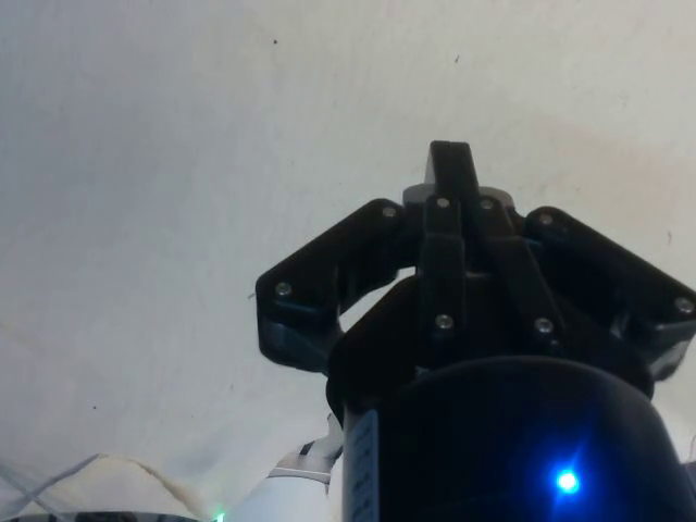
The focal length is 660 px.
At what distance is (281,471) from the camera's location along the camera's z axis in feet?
2.387

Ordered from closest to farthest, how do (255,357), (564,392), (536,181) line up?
1. (564,392)
2. (536,181)
3. (255,357)

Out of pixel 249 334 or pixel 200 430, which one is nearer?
pixel 249 334

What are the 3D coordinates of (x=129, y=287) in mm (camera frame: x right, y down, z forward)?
(-178, 12, 539)

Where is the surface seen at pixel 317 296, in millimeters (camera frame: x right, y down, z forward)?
(-8, 6, 156)

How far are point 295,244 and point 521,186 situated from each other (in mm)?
179

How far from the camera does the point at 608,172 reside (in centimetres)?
49.9

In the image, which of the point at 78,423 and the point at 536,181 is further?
the point at 78,423

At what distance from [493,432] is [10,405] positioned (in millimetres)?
628

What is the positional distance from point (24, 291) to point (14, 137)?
5.69 inches

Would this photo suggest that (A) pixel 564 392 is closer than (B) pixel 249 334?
Yes

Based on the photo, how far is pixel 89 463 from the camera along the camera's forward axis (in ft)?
2.286

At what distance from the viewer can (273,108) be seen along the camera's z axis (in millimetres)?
441

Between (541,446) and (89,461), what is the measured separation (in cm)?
68.1

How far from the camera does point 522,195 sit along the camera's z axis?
507 millimetres

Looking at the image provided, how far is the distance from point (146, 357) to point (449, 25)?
38.2 cm

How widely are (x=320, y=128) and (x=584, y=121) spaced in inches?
7.30

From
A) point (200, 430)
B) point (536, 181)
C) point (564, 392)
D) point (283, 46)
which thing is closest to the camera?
point (564, 392)

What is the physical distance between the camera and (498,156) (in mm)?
481

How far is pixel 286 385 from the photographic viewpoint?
64.0cm

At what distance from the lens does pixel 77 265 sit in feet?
1.703

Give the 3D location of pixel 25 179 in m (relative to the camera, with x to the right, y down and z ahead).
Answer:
(-0.225, -0.064, 0.464)

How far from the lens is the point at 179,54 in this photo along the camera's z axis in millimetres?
412
